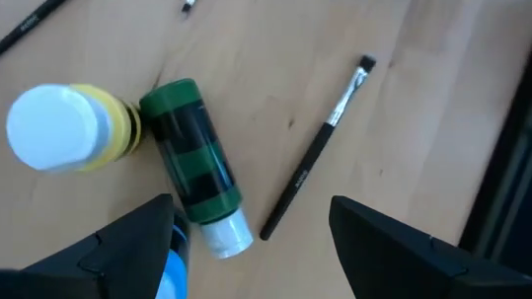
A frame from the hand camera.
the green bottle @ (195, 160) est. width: 3.1 cm
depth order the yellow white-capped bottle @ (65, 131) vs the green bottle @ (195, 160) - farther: the green bottle
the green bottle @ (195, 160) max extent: 9.9 cm
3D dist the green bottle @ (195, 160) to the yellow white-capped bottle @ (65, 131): 8.0 cm
